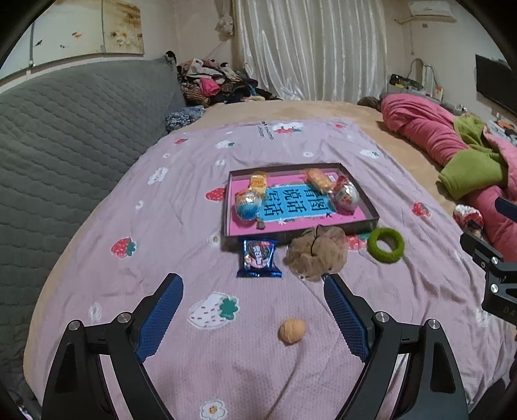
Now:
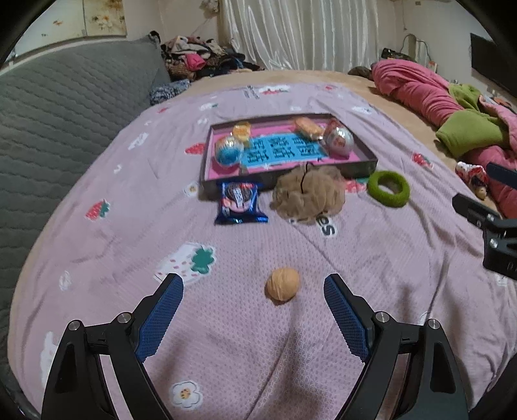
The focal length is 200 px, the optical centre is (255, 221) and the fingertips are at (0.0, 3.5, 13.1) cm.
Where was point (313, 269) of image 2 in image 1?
[316, 319]
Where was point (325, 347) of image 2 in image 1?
[321, 377]
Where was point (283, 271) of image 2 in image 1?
[293, 322]
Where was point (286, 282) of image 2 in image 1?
[295, 330]
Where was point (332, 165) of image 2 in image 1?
[338, 226]
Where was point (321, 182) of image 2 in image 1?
[328, 248]
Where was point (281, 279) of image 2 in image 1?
[291, 328]
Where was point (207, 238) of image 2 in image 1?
[232, 290]
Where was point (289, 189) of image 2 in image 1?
[301, 251]
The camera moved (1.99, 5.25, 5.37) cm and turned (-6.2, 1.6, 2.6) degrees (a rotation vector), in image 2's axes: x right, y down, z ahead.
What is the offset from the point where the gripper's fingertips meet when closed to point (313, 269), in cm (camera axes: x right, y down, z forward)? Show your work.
Match in image 1: (316, 319)
Lens distortion: too large to triangulate
Depth ≈ 20.4 cm
Right of the camera ≈ 6.3 cm
Down from the camera ≈ 5.2 cm
From the fingertips = (right, down, depth) − fingertips = (6.3, 5.2, 20.4) − (0.0, 3.5, 13.1) = (6.3, 1.7, 7.3) cm
Between the fingers? no
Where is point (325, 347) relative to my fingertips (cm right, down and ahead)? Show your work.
Match in image 1: (321, 377)
Lens distortion: too large to triangulate
Depth ≈ 14.3 cm
Right of the camera ≈ 6.2 cm
Down from the camera ≈ 11.1 cm
From the fingertips = (right, down, depth) − fingertips = (6.2, 11.1, 14.3) − (0.0, 3.5, 13.1) = (6.2, 7.6, 1.2) cm
Between the fingers? no
